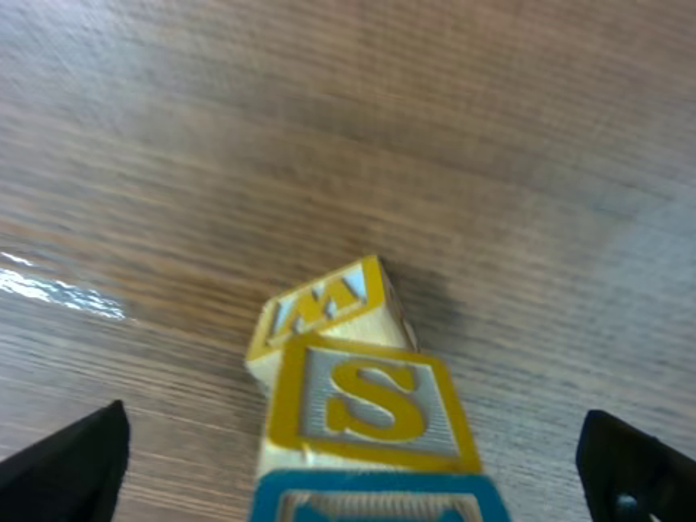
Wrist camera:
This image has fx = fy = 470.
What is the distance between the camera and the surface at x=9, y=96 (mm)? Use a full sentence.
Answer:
In this image, the depth of the surface at x=9, y=96 is roughly 101 mm.
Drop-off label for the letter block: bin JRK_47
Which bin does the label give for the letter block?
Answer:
The label gives bin JRK_47.
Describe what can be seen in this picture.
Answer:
Wooden letter blocks with yellow and blue frames sit on a brown wood-grain surface, with a black gripper finger on each side.
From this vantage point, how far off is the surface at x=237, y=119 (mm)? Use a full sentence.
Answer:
By my estimate, the surface at x=237, y=119 is 102 mm from the camera.
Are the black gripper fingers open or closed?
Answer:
The black gripper fingers are open.
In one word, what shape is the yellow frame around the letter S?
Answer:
Square
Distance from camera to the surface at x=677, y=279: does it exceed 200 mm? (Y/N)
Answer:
N.
